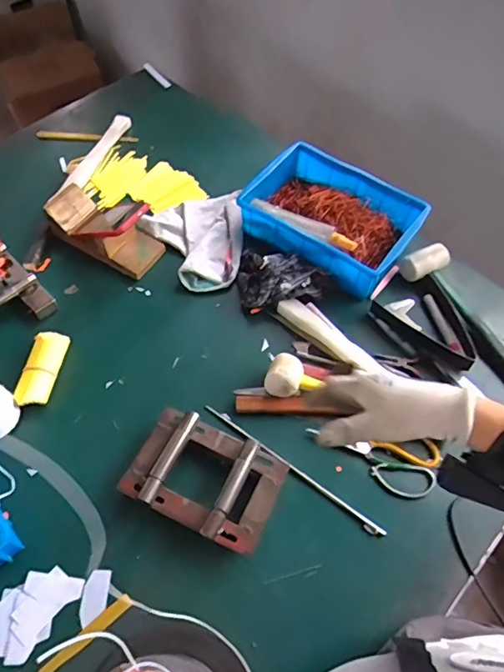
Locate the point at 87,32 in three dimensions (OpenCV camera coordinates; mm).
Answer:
(-807, -1485, 2422)

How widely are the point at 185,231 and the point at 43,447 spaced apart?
45.5 centimetres

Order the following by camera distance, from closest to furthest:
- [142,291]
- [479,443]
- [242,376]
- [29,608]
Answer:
[479,443] → [29,608] → [242,376] → [142,291]

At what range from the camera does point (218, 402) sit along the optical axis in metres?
0.76

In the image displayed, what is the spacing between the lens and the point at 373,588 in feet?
2.19

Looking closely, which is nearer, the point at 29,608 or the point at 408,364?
the point at 29,608

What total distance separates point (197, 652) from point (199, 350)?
1.370 ft

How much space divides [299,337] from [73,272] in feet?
1.41

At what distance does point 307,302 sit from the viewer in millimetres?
844

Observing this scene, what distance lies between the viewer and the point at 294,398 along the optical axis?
2.452ft

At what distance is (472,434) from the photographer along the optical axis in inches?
16.89

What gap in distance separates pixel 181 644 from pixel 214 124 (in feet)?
3.50

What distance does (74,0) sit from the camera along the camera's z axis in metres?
2.33

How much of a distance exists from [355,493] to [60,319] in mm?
544

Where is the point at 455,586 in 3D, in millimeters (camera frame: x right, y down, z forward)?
(264, 326, 643)

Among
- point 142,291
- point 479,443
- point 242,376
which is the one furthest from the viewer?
point 142,291

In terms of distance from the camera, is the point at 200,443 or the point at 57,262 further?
the point at 57,262

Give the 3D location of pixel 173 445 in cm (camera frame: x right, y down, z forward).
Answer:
(-10.9, 15.1, 68.1)

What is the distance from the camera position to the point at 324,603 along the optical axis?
0.68 metres

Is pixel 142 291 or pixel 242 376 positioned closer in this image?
pixel 242 376

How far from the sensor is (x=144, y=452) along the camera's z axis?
693 mm

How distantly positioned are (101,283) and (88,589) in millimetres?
498

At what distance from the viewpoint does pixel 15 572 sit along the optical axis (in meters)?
0.63
